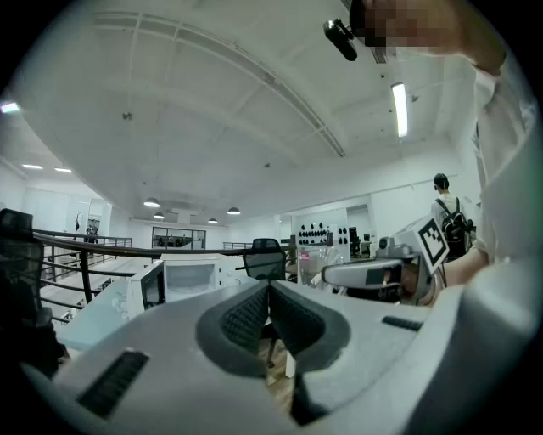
Prompt: The microwave at column 188, row 277 — depth, in m?
Response: It's roughly 0.78 m from the lens.

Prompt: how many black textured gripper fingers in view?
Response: two

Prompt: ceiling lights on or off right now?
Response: on

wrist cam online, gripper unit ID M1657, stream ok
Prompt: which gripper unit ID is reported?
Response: M1657

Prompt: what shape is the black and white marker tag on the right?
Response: square

Prompt: Tell me the distance from the camera to the point at column 177, row 277. (Unit: m)
Response: 0.74 m.

Prompt: Which sits closer to the camera, the point at column 167, row 123 or the point at column 329, row 160, in this frame?
Response: Looks like the point at column 167, row 123.

